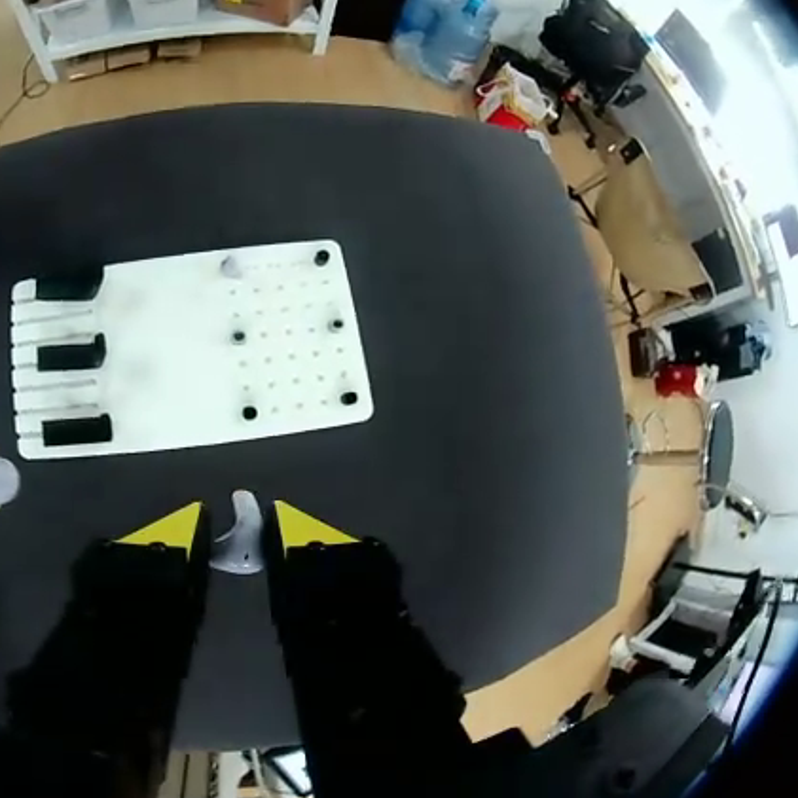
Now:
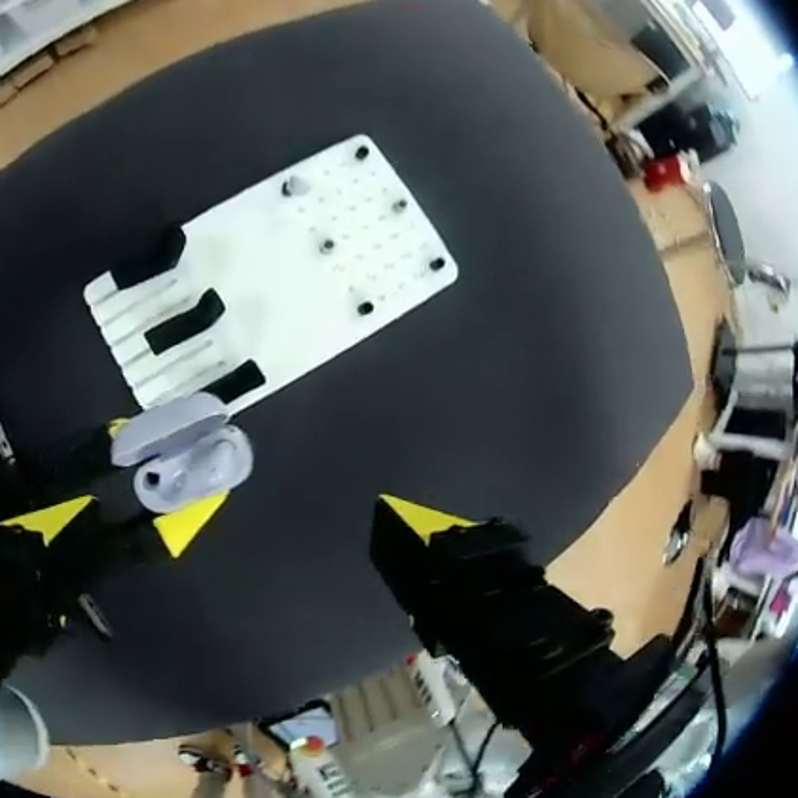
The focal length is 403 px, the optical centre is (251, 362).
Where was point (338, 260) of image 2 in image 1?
[245, 355]
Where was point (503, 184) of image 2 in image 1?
[468, 340]
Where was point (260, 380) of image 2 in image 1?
[108, 436]
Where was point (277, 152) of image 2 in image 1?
[242, 228]
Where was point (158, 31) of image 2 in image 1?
[251, 71]
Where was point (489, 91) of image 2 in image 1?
[502, 239]
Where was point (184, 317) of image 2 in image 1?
[76, 349]
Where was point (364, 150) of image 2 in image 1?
[325, 257]
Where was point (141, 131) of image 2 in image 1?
[133, 159]
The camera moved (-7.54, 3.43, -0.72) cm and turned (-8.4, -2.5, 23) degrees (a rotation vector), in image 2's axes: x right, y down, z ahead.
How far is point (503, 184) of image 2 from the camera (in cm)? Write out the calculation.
Same point in image 1: (468, 340)
Lens distortion: too large to triangulate
Depth ≈ 32.5 cm
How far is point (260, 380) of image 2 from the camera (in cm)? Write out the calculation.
Same point in image 1: (108, 436)
Lens distortion: too large to triangulate
Depth ≈ 28.2 cm
